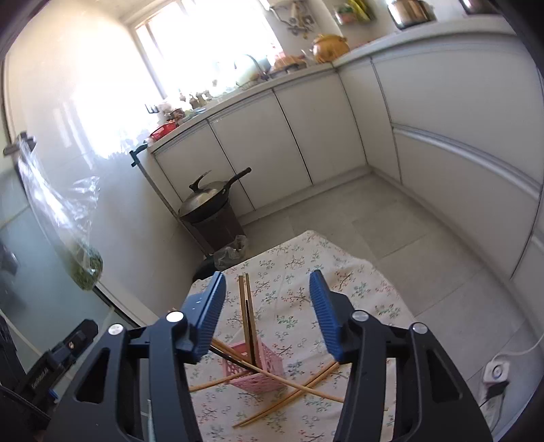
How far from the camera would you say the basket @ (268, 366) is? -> About 28.2 centimetres
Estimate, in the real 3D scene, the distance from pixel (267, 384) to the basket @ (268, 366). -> About 4.7 centimetres
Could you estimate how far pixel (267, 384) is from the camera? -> About 28.4 centimetres
